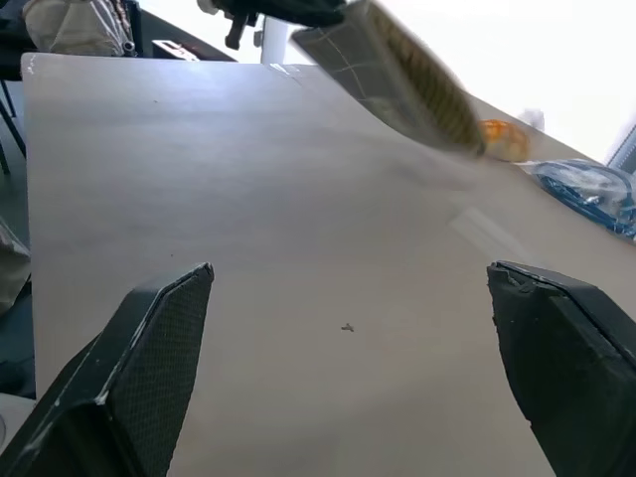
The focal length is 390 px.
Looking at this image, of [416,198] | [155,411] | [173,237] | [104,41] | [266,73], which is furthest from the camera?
[104,41]

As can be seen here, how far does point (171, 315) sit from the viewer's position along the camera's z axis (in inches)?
2.98

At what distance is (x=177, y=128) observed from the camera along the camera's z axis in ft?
1.50

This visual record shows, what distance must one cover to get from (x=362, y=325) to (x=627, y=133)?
32.54 inches

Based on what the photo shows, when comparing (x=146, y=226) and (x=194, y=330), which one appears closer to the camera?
(x=194, y=330)

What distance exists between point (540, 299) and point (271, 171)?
0.36 meters

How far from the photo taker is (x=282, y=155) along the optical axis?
1.479 feet

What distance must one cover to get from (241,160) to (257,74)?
313 mm

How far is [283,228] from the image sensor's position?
0.34 meters

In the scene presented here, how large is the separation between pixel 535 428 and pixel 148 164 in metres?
0.39

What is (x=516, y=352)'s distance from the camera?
85mm

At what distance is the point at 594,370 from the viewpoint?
62 millimetres

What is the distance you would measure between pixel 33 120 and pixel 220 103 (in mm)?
218

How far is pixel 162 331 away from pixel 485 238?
380 millimetres

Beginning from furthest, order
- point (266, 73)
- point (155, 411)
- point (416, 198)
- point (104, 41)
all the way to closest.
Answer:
point (104, 41)
point (266, 73)
point (416, 198)
point (155, 411)

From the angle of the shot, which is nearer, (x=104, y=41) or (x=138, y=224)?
(x=138, y=224)

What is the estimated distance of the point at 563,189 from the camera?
1.695 feet

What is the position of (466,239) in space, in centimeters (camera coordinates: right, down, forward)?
(15.1, 0.2, 38.4)

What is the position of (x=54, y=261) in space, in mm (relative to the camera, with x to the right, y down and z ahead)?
(-181, 17, 272)

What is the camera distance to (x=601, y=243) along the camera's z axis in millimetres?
435

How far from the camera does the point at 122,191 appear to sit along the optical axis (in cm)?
34.7

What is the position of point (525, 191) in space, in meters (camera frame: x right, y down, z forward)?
(0.279, -0.061, 0.511)
